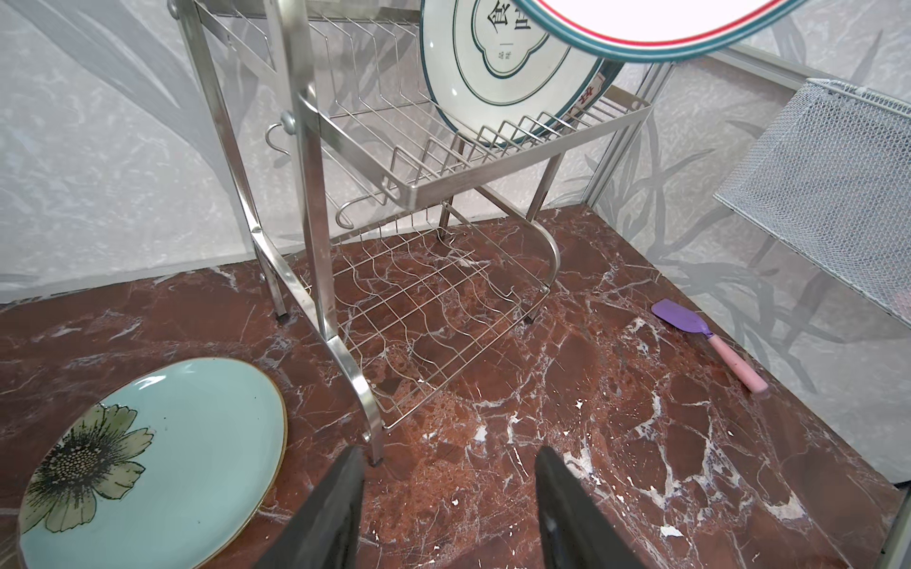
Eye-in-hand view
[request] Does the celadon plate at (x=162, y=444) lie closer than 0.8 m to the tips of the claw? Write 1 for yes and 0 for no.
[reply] 1
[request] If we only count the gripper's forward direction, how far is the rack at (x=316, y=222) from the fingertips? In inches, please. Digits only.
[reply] 5.1
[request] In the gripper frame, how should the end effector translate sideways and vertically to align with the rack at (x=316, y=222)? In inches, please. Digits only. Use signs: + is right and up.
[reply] -3.2, 1.3
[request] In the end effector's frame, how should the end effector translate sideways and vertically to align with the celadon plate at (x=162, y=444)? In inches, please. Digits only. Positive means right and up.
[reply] -11.7, -7.8
